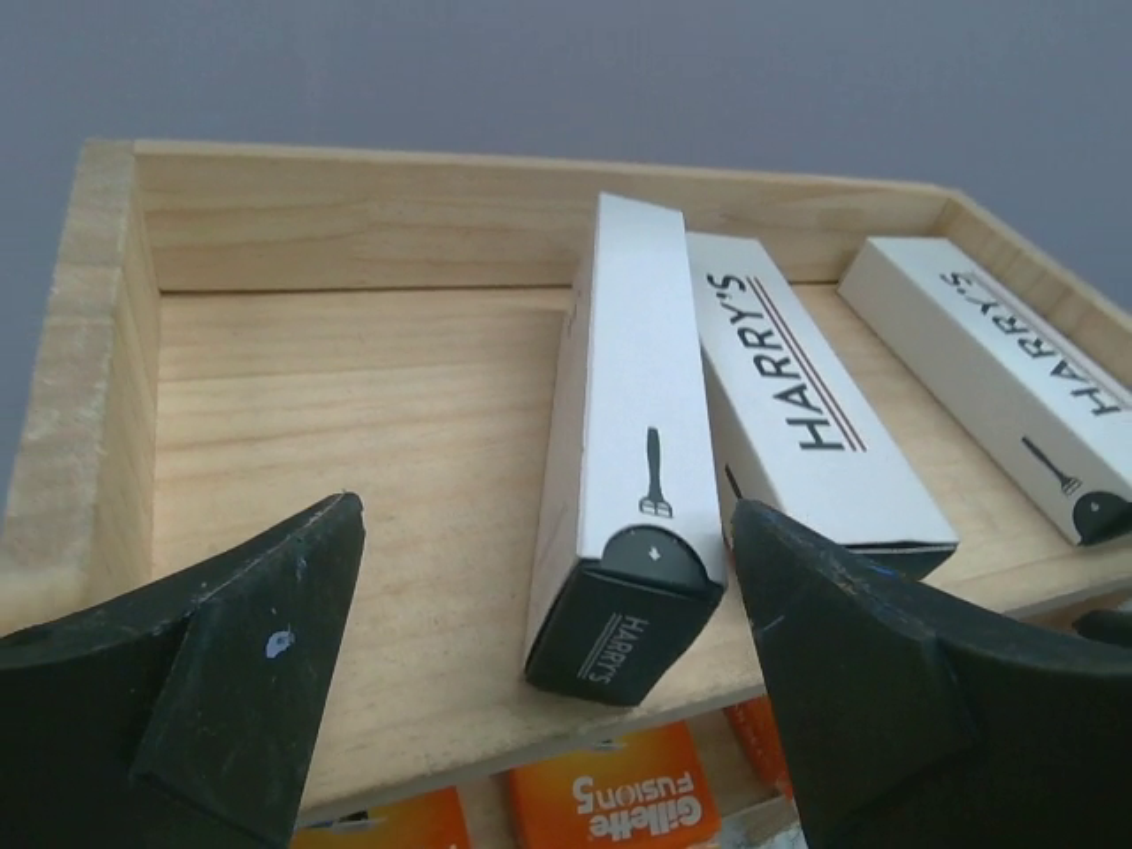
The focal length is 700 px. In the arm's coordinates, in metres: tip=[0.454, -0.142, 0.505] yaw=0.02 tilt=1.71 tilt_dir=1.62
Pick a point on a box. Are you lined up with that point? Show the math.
Box: at (1039, 405)
Going straight down, the gripper lands at: (496, 646)
Error right in the image ≈ 0.202 m
Error up in the image ≈ 0.110 m
Image right, in the arm's axes = (cos(yaw), sin(yaw)) = (cos(0.02), sin(0.02)) = (1.000, 0.020)
Image up, in the arm's axes = (-sin(yaw), cos(yaw)) = (-0.020, 1.000)
Move = error right × image right + error up × image up = 0.202 × (1.000, 0.020) + 0.110 × (-0.020, 1.000) = (0.200, 0.114) m
Goal = tip + move = (0.454, -0.142) + (0.200, 0.114) = (0.654, -0.028) m
Distance to move = √(0.200² + 0.114²) = 0.230 m
Lined up (within 0.02 m)? 0.230 ≥ 0.02, so no
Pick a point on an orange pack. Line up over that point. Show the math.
Orange pack: at (630, 791)
Going straight down, the gripper lands at: (496, 646)
Error right in the image ≈ 0.103 m
Error up in the image ≈ 0.041 m, after correcting for the viewing angle (in raw pixels, the point is below the landing spot)
Image right, in the arm's axes = (cos(yaw), sin(yaw)) = (cos(0.02), sin(0.02)) = (1.000, 0.020)
Image up, in the arm's axes = (-sin(yaw), cos(yaw)) = (-0.020, 1.000)
Move = error right × image right + error up × image up = 0.103 × (1.000, 0.020) + 0.041 × (-0.020, 1.000) = (0.102, 0.043) m
Goal = tip + move = (0.454, -0.142) + (0.102, 0.043) = (0.556, -0.099) m
Distance to move = √(0.102² + 0.043²) = 0.111 m
Lined up before moving (within 0.02 m)? 0.111 ≥ 0.02, so no
